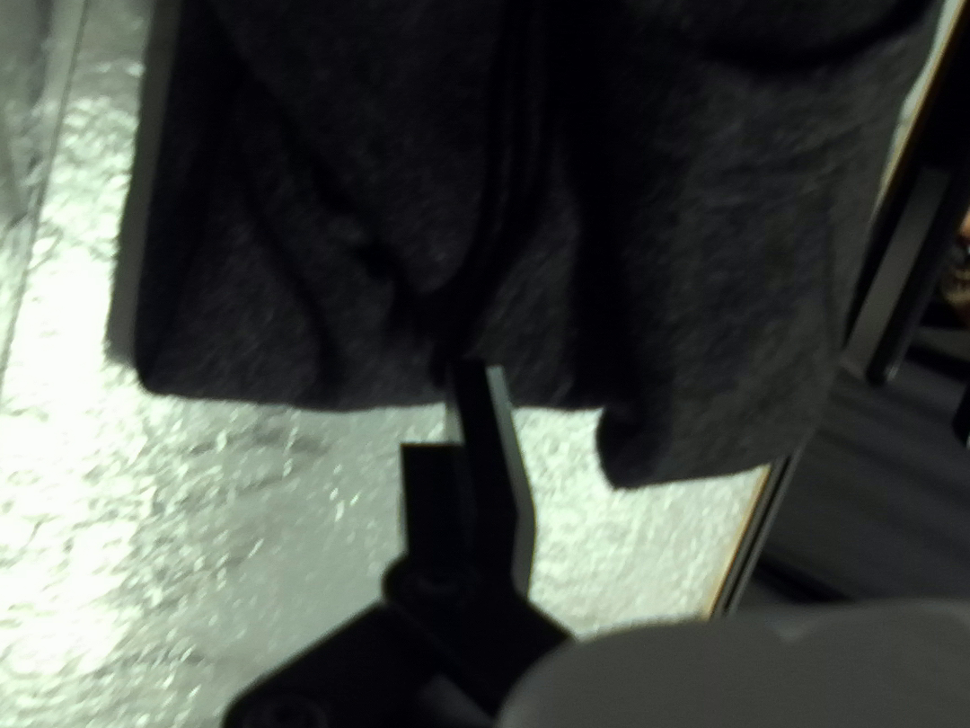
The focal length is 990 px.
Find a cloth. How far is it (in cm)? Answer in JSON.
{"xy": [532, 110], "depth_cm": 17.5}
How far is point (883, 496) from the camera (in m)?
1.646
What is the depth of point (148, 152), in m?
0.190
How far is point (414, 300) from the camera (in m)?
0.189
